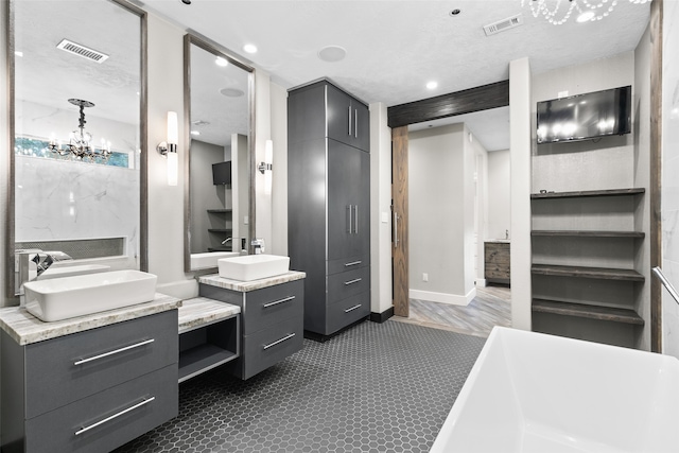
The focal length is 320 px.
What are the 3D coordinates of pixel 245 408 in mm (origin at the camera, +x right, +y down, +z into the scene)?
(-597, 1161, 2061)

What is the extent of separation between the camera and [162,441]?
1759mm

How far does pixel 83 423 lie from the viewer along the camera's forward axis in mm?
1370

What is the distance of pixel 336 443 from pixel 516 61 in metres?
3.22

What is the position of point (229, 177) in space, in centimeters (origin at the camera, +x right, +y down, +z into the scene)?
(-92, -41, 271)

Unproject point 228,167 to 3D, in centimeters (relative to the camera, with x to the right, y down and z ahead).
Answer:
(-93, -50, 270)

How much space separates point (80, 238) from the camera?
1.86 meters

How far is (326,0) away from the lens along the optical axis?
2057 millimetres

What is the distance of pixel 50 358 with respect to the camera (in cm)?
129

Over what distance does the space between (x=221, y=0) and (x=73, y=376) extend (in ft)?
7.21

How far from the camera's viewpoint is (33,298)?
1475 millimetres

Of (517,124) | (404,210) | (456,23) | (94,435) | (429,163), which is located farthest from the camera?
(429,163)

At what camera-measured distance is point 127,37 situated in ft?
6.77

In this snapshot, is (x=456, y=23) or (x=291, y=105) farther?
(x=291, y=105)

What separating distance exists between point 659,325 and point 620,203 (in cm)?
114

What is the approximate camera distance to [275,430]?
1852mm

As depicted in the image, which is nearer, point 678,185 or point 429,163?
point 678,185

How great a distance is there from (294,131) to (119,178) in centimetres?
174

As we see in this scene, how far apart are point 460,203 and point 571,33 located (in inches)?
95.8

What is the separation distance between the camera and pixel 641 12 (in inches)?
85.7

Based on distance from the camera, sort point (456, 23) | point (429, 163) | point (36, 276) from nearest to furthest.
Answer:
point (36, 276)
point (456, 23)
point (429, 163)

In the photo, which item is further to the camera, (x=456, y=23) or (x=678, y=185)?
(x=456, y=23)

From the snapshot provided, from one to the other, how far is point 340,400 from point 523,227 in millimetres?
2099
